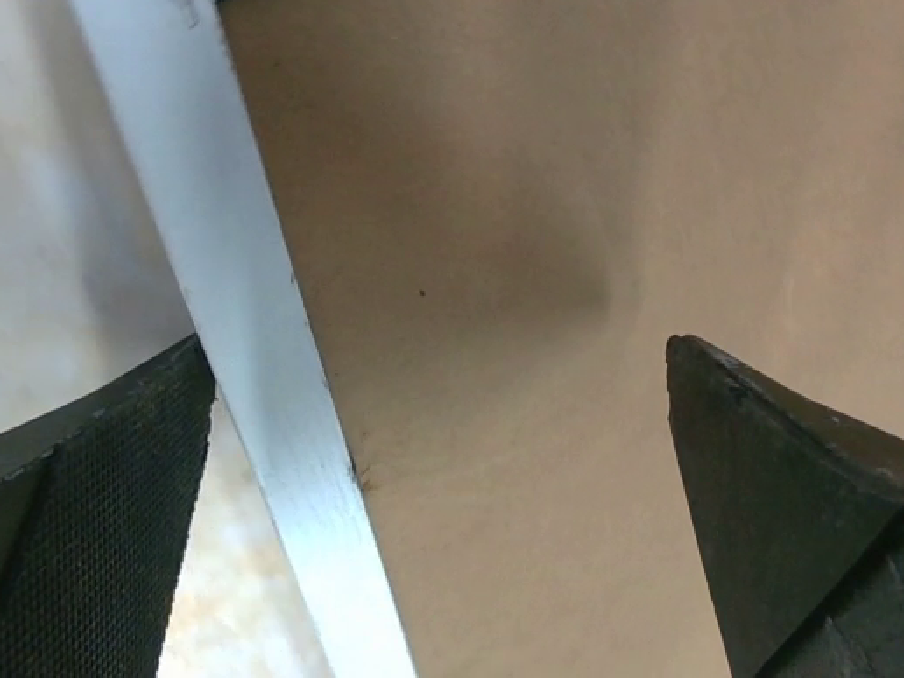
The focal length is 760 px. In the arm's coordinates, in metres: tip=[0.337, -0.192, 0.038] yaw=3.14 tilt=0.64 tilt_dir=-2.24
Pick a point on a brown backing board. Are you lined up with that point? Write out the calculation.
Brown backing board: pixel (780, 130)
Spot straight below the gripper: (413, 321)
Error right in the image ≈ 0.089 m
Error up in the image ≈ 0.036 m
Image right, in the arm's axes = (cos(yaw), sin(yaw)) = (cos(3.14), sin(3.14)) = (-1.000, 0.002)
Image up, in the arm's axes = (-sin(yaw), cos(yaw)) = (-0.002, -1.000)
Move = error right × image right + error up × image up = 0.089 × (-1.000, 0.002) + 0.036 × (-0.002, -1.000) = (-0.089, -0.036) m
Target = tip + move = (0.337, -0.192) + (-0.089, -0.036) = (0.248, -0.228) m
Distance to move = √((-0.089)² + (-0.036)²) = 0.096 m
Lined up (within 0.02 m)? 0.096 ≥ 0.02, so no
